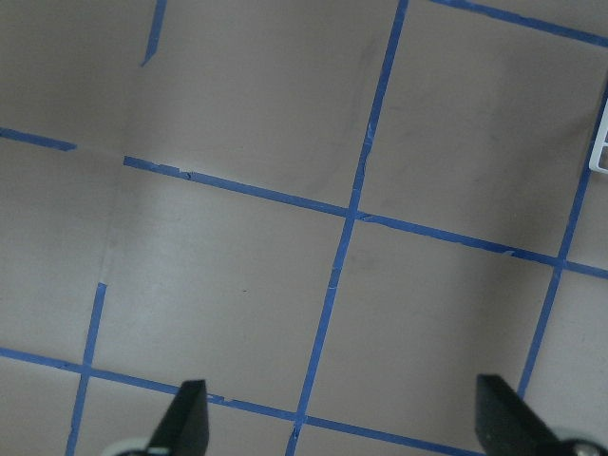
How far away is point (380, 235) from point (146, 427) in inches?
13.43

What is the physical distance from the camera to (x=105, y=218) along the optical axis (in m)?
0.476

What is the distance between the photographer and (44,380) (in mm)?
494

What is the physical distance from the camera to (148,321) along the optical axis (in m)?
0.488

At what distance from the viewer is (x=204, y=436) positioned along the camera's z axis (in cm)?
14.1

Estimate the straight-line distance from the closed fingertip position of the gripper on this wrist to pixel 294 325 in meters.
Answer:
0.335

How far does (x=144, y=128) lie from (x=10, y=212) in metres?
0.172

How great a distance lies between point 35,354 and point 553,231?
58.8 centimetres

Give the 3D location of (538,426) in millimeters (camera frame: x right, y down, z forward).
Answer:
(59, 50, 112)

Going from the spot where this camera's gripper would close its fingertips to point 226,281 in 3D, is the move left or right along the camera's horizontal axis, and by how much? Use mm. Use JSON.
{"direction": "left", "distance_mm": 99}

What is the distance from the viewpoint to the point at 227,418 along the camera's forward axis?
0.500 meters

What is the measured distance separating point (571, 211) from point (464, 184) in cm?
12.2

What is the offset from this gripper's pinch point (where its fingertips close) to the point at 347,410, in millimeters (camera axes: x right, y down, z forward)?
(35, 150, 341)

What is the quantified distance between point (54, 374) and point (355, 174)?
0.402 m

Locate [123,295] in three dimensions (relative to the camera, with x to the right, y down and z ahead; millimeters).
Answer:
(-201, 74, 485)

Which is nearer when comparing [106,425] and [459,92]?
[459,92]

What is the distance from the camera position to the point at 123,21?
1.491 feet

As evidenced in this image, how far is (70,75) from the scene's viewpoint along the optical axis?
0.460 meters

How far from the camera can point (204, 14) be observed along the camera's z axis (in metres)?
0.455

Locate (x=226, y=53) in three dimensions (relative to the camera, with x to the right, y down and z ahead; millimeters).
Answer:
(-83, -181, 459)

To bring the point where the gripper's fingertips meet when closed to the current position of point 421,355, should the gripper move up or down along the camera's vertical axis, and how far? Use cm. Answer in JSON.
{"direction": "down", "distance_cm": 8.5}

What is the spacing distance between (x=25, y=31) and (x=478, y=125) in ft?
1.587

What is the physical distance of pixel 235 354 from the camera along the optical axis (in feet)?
1.619

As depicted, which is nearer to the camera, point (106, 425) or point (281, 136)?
point (281, 136)

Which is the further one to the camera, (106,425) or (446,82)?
(106,425)
